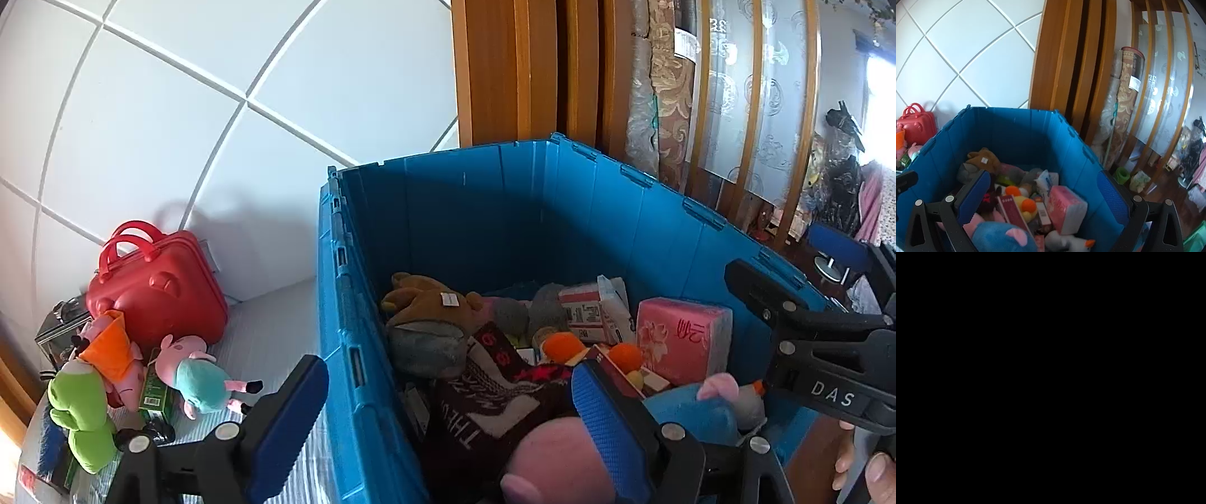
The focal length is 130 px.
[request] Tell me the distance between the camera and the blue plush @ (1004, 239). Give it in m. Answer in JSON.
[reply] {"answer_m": 0.110}
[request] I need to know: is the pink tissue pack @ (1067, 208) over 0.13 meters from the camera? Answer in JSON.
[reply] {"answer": true}
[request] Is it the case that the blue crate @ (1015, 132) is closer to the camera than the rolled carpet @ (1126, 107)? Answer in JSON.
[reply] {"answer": true}
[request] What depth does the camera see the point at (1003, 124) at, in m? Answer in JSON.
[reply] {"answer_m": 0.542}
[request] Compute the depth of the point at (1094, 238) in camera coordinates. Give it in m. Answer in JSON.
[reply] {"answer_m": 0.177}
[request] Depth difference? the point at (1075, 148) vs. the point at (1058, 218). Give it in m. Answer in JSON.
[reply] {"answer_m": 0.111}
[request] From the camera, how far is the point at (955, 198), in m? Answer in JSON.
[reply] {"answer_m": 0.057}
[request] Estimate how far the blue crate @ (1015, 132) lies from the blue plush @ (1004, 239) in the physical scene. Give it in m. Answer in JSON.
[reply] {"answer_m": 0.480}
